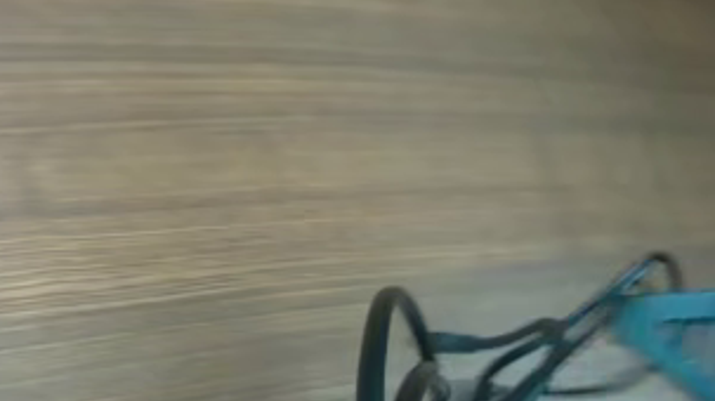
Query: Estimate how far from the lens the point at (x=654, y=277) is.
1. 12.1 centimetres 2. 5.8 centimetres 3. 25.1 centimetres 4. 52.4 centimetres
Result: 4.
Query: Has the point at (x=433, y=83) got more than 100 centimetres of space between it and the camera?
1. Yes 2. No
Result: 2.
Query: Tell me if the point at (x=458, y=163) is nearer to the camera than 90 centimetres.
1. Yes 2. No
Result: 1.
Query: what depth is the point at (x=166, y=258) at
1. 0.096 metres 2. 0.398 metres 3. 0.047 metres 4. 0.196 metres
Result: 2.
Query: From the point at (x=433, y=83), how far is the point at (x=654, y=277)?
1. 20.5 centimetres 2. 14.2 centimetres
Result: 1.
